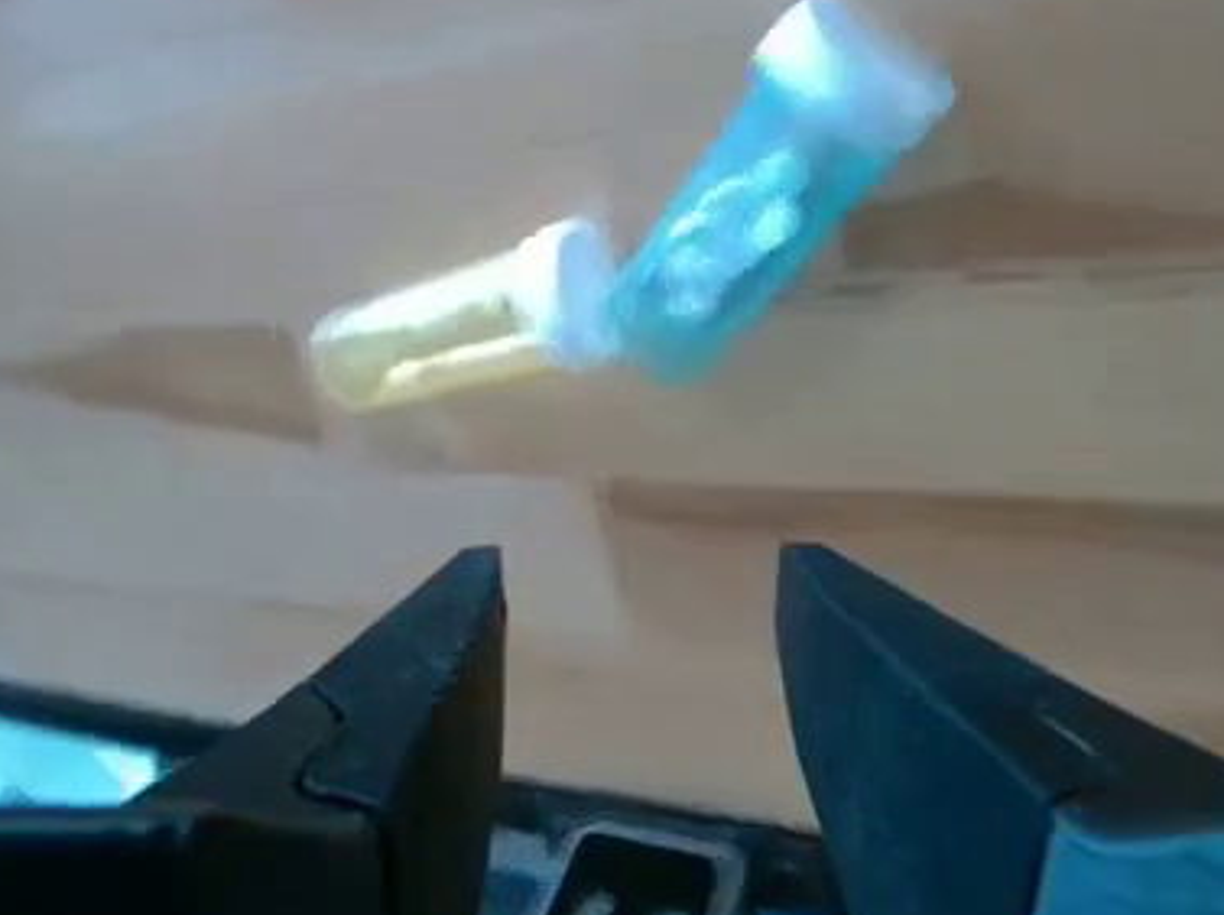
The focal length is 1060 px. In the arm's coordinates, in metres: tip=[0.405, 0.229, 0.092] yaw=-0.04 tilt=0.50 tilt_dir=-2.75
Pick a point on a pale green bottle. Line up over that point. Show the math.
Pale green bottle: at (764, 180)
Going straight down, the gripper lands at: (862, 257)
Offset right in the image ≈ -0.016 m
Offset up in the image ≈ 0.015 m
Image right, in the arm's axes = (cos(yaw), sin(yaw)) = (cos(-0.04), sin(-0.04)) = (0.999, -0.040)
Image up, in the arm's axes = (-sin(yaw), cos(yaw)) = (0.040, 0.999)
Move = offset right × image right + offset up × image up = -0.016 × (0.999, -0.040) + 0.015 × (0.040, 0.999) = (-0.015, 0.016) m
New position = tip + move = (0.405, 0.229) + (-0.015, 0.016) = (0.390, 0.245) m
Distance to move = √((-0.015)² + 0.016²) = 0.022 m
Already lined up (within 0.02 m)? 0.022 ≥ 0.02, so no
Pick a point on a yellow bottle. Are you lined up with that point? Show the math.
Yellow bottle: at (449, 319)
Going straight down, the gripper lands at: (862, 257)
Offset right in the image ≈ -0.078 m
Offset up in the image ≈ -0.026 m
Image right, in the arm's axes = (cos(yaw), sin(yaw)) = (cos(-0.04), sin(-0.04)) = (0.999, -0.040)
Image up, in the arm's axes = (-sin(yaw), cos(yaw)) = (0.040, 0.999)
Move = offset right × image right + offset up × image up = -0.078 × (0.999, -0.040) + (-0.026) × (0.040, 0.999) = (-0.079, -0.023) m
New position = tip + move = (0.405, 0.229) + (-0.079, -0.023) = (0.326, 0.206) m
Distance to move = √((-0.079)² + (-0.023)²) = 0.082 m
Lined up (within 0.02 m)? 0.082 ≥ 0.02, so no
